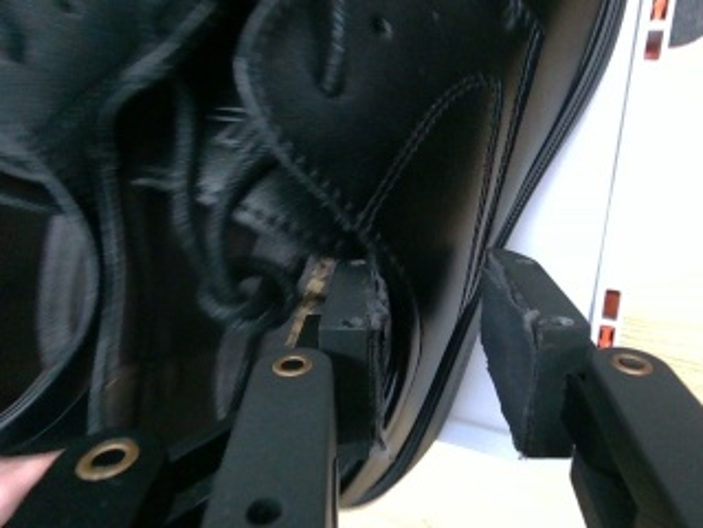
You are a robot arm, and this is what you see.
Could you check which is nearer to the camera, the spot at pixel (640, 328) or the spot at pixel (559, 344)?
Of the spot at pixel (640, 328) and the spot at pixel (559, 344), nearest the camera position is the spot at pixel (559, 344).

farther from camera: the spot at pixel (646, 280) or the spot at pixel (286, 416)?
Given the spot at pixel (646, 280) and the spot at pixel (286, 416), the farther one from the lens is the spot at pixel (646, 280).

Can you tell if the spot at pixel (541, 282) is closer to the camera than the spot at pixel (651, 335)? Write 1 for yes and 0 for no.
1

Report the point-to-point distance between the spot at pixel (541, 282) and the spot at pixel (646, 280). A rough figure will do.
The 3D distance between the spot at pixel (541, 282) and the spot at pixel (646, 280) comes to 0.26 metres.

